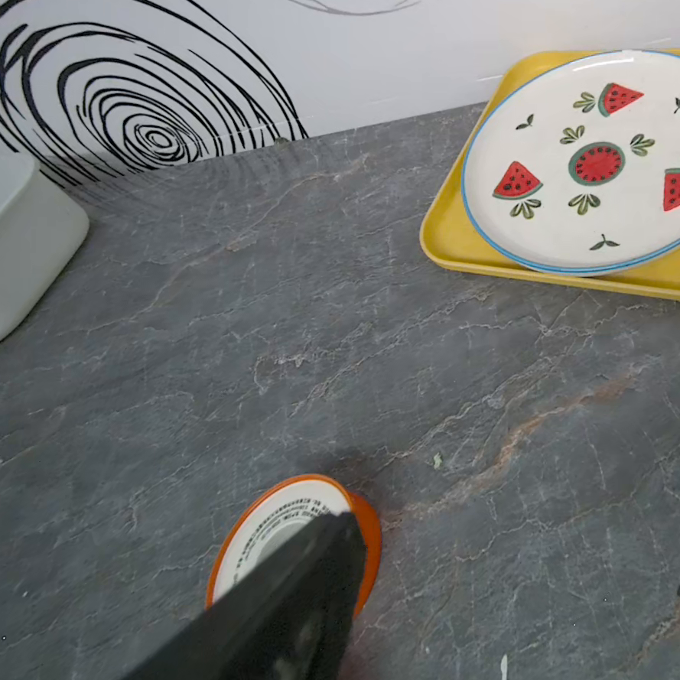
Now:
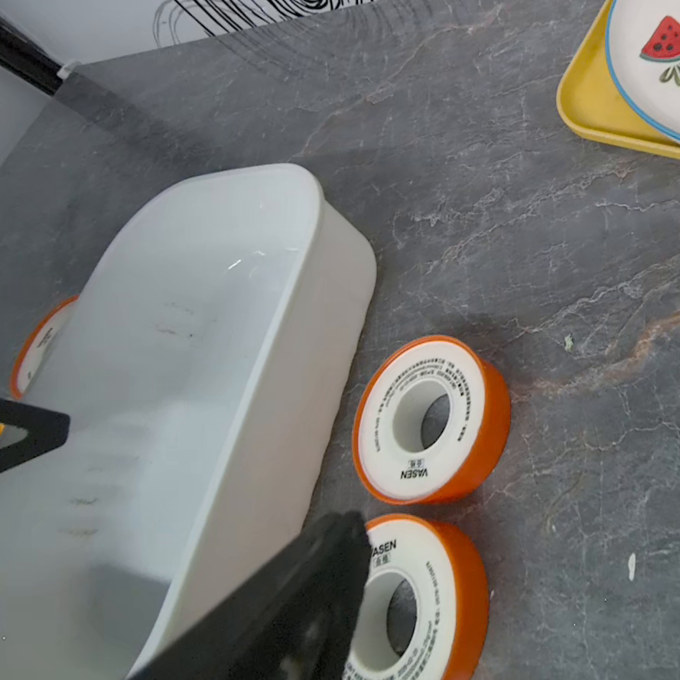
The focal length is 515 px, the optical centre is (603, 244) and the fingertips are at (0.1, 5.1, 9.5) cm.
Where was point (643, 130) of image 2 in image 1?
[497, 258]
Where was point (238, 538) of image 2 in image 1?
out of view
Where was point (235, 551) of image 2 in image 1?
out of view
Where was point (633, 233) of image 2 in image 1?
[494, 350]
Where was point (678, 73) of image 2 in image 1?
[525, 208]
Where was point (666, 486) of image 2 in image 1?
[532, 581]
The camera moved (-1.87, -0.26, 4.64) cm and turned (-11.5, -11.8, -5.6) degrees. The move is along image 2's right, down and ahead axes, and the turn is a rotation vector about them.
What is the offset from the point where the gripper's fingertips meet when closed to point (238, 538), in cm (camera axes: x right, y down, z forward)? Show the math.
In image 1: out of view, so can't triangulate
Depth by eye ≈ 21.7 cm
Right of the camera ≈ -15.4 cm
Down from the camera ≈ 11.6 cm
Offset = (right, down, depth) - fingertips = (-15.4, 11.6, 21.7) - (0.1, 5.1, 9.5) = (-15.5, 6.5, 12.2) cm
Would closing now pinch that exact spot? no
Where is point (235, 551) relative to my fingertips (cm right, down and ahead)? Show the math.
In image 1: out of view, so can't triangulate
Depth by eye ≈ 21.6 cm
Right of the camera ≈ -15.4 cm
Down from the camera ≈ 12.0 cm
Offset = (right, down, depth) - fingertips = (-15.4, 12.0, 21.6) - (0.1, 5.1, 9.5) = (-15.5, 6.9, 12.1) cm
Would closing now pinch that exact spot? no
